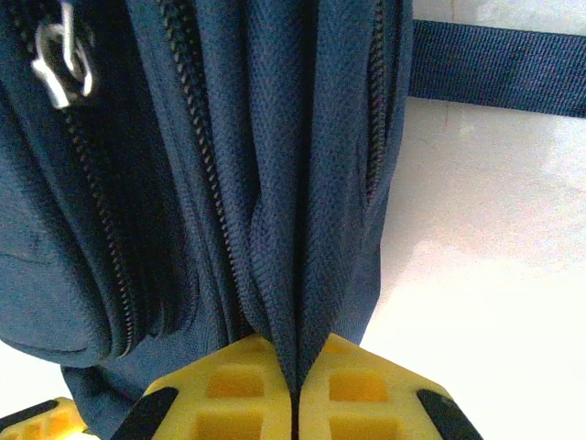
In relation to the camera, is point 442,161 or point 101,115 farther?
point 442,161

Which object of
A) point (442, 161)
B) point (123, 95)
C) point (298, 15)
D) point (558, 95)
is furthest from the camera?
point (442, 161)

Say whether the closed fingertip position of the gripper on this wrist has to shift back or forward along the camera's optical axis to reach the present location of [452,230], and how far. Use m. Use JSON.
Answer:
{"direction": "forward", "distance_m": 0.054}

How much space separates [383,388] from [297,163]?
44mm

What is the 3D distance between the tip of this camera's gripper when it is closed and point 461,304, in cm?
9.4

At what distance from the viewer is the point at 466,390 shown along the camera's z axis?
162 millimetres

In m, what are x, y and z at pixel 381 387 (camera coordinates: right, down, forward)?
(0.017, 0.031, 0.066)

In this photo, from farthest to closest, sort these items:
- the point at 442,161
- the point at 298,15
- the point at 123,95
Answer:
the point at 442,161, the point at 123,95, the point at 298,15

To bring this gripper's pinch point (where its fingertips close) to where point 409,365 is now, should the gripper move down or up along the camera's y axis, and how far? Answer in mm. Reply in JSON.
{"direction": "down", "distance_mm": 37}

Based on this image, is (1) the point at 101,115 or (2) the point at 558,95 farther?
(2) the point at 558,95

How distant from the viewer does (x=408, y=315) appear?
16.7 centimetres

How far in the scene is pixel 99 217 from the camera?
8.3cm

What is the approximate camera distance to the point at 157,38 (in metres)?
0.061

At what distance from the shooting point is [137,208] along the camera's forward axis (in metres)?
0.091

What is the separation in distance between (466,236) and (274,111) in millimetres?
116

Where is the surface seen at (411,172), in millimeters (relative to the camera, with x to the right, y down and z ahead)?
(51, -19, 151)

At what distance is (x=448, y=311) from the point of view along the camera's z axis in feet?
0.516

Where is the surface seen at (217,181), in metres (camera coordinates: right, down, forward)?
(-0.014, -0.007, 0.071)

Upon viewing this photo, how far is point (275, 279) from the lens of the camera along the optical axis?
66mm

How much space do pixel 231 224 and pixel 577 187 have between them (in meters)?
0.126

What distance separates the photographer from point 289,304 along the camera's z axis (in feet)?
0.221

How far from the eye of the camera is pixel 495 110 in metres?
0.131

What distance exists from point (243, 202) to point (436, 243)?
4.39 inches

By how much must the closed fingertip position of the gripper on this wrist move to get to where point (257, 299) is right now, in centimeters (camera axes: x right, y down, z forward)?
(-0.8, -1.8, -2.0)

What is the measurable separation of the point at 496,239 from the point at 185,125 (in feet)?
0.421

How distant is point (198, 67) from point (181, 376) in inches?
2.24

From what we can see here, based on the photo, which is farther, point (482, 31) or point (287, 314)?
point (482, 31)
